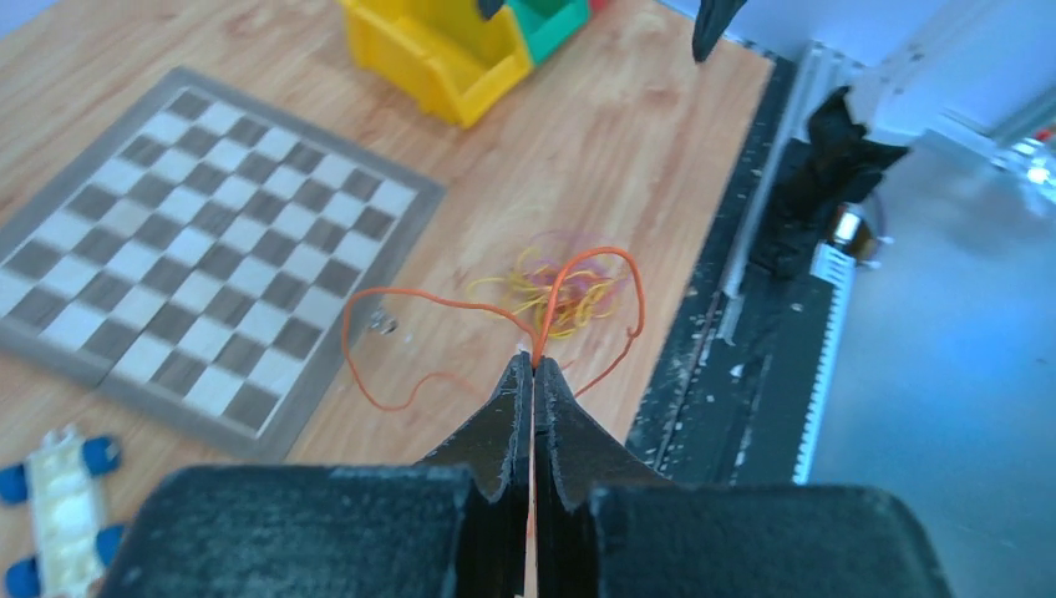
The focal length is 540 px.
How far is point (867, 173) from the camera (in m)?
0.505
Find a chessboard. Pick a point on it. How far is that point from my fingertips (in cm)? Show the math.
Where the fingertips would meet: at (532, 367), depth ≈ 14.9 cm
Chessboard: at (192, 249), depth ≈ 44.3 cm
Forward = object depth − fingertip depth = 44.3 − 14.9 = 29.4 cm
Right of the fingertips ≈ -28.5 cm
Down from the fingertips ≈ -6.2 cm
Total distance = √(forward² + right² + down²) = √(29.4² + (-28.5)² + (-6.2)²) = 41.4 cm
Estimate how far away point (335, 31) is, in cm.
59.9
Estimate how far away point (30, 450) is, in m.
0.385
